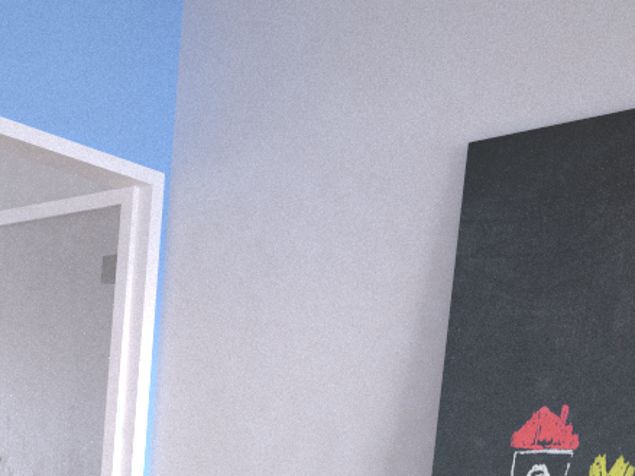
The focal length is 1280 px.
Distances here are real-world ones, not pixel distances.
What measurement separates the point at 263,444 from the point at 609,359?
4.14ft

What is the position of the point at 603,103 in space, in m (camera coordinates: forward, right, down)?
(3.61, 0.76, -0.35)

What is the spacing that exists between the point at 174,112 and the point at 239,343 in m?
0.96

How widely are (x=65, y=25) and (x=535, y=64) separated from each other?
1.60 meters

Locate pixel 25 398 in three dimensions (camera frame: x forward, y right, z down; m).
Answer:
(4.75, -1.10, 0.60)

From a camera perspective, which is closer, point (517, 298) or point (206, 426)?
point (517, 298)

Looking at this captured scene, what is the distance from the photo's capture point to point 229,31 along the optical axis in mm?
4653

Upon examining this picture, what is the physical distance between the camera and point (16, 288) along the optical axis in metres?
4.92

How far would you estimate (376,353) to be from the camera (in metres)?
3.90

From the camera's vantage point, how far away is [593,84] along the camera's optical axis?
3643 mm

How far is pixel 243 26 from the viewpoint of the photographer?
461 centimetres

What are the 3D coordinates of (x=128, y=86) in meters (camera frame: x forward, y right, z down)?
(4.59, -0.67, -0.53)

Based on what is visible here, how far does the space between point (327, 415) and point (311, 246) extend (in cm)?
56

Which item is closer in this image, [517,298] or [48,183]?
[517,298]

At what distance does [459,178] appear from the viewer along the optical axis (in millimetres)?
3858

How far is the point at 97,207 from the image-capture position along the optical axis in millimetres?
4719

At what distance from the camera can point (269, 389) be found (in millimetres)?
4152

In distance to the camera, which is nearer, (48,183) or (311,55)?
(311,55)

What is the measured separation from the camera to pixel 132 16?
15.2 ft

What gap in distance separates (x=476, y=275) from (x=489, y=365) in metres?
0.27

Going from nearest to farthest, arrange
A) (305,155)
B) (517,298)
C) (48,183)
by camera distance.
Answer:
(517,298)
(305,155)
(48,183)

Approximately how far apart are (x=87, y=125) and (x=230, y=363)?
950mm

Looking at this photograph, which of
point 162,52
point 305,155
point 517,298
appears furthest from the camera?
point 162,52
